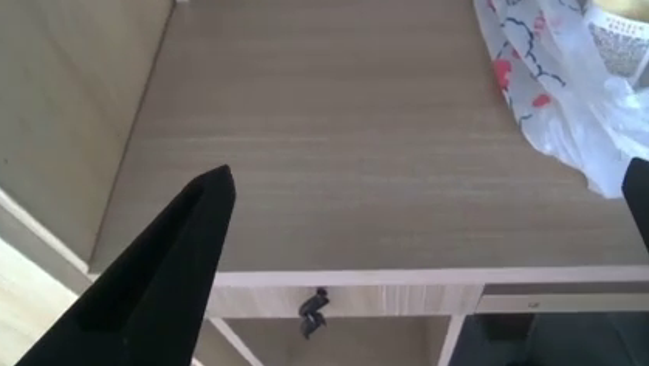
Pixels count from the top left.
3D distance between the spot at <3, 86> and the spot at <631, 355>: 43 inches
3D distance between the spot at <236, 270> and the spot at <364, 64>: 9 inches
3D distance between the spot at <559, 76> and the spot at <408, 5>: 9 inches
range to the spot at <559, 76>: 15 inches
depth at the spot at <364, 64>: 20 inches
the spot at <3, 86> z-depth: 13 inches
farther from camera (the spot at <408, 5> vs the spot at <573, 199>): the spot at <408, 5>
depth at the spot at <236, 270>: 15 inches
